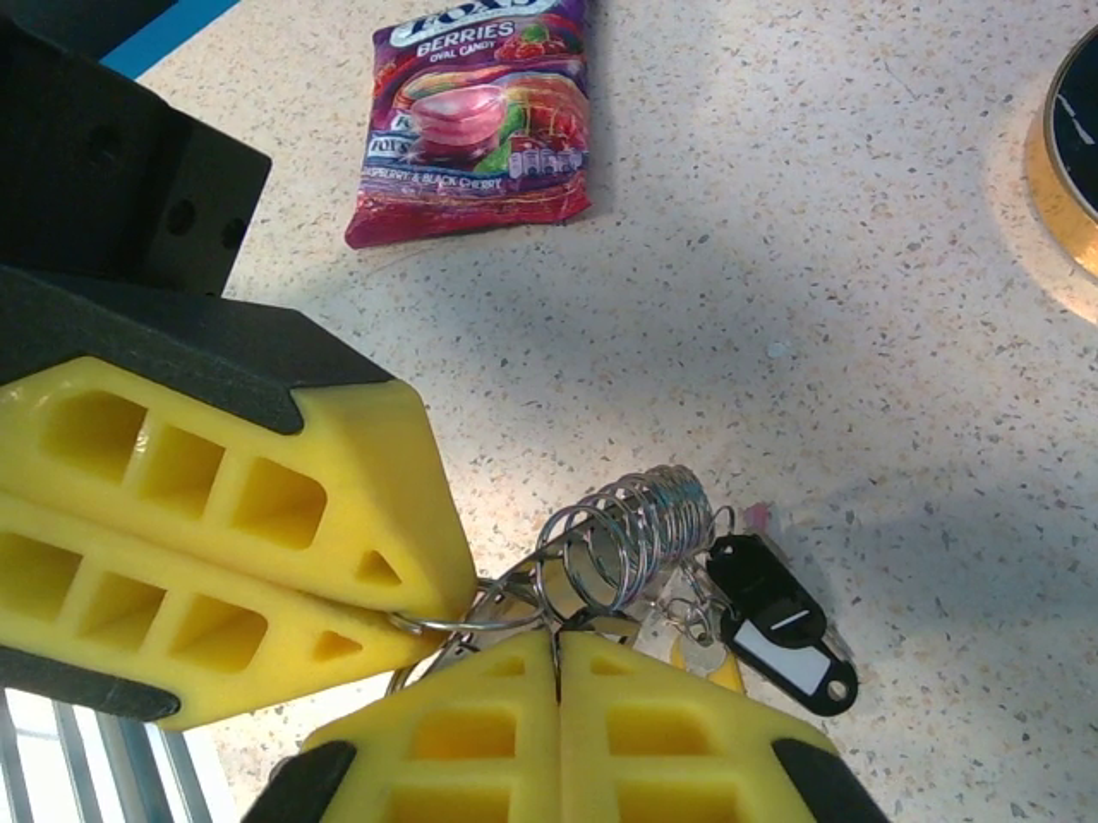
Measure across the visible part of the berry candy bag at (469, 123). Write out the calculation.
True span ≈ 11.2 cm
Edge pixels: (371, 125), (587, 121)
Span in the image = √((587 − 371)² + (125 − 121)²) = 216 px
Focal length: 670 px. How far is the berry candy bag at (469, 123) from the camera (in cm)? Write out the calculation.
Distance = focal length × true span / span in the image = 670 × 11.2 / 216 = 34.7 cm
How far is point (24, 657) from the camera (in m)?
0.085
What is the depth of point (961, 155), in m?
0.282
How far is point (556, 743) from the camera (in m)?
0.063
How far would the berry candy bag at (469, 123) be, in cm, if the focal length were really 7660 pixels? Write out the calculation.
Distance = focal length × true span / span in the image = 7660 × 11.2 / 216 = 397.2 cm
